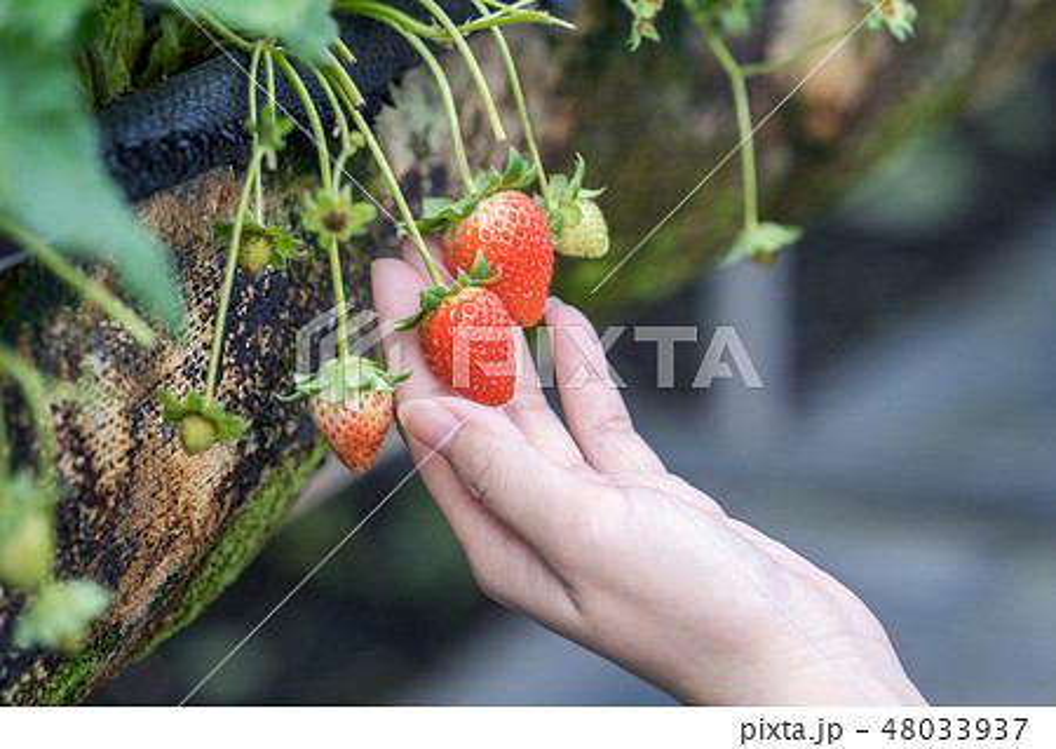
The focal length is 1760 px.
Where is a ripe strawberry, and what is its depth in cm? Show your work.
Location: (498, 238)
Edge pixels: (475, 179), (540, 315)
Span in the image = √((540 - 475)² + (315 - 179)²) = 151 px
Physical span ≈ 3.9 cm
Depth = focal length × physical span / span in the image = 1760 × 3.9 / 151 = 45.5 cm
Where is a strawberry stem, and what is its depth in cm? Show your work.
Location: (231, 273)
Edge pixels: (207, 402), (254, 149)
Span in the image = √((254 - 207)² + (402 - 149)²) = 257 px
Physical span ≈ 5.9 cm
Depth = focal length × physical span / span in the image = 1760 × 5.9 / 257 = 40.4 cm
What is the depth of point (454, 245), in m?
0.454
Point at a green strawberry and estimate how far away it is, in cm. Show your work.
Location: (576, 214)
Edge pixels: (562, 174), (587, 257)
Span in the image = √((587 - 562)² + (257 - 174)²) = 87 px
Physical span ≈ 2.3 cm
Depth = focal length × physical span / span in the image = 1760 × 2.3 / 87 = 46.5 cm
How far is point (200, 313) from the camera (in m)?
0.437
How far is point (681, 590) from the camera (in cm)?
47.3
